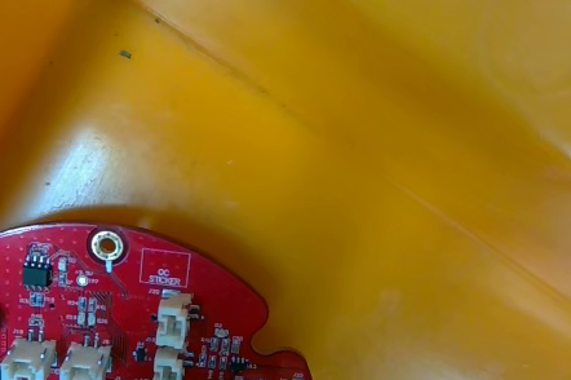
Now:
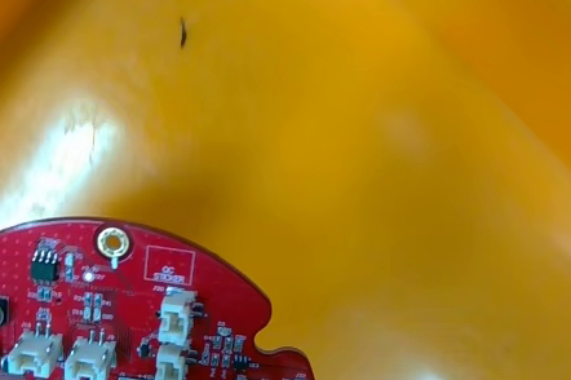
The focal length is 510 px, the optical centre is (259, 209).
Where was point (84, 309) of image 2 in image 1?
moved
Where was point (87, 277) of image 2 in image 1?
moved
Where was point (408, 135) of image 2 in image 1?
[417, 326]
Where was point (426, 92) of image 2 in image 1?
[432, 270]
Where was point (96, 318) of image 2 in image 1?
moved
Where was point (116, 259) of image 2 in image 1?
moved
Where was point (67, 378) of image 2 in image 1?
moved
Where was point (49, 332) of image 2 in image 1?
moved
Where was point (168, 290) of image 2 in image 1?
moved
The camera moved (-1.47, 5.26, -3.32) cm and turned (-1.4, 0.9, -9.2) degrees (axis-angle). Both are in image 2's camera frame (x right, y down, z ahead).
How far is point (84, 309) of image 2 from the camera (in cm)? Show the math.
In image 1: it moved, so can't triangulate
Depth by eye ≈ 10.7 cm
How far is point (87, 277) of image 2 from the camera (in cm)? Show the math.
In image 1: it moved, so can't triangulate
Depth by eye ≈ 10.6 cm
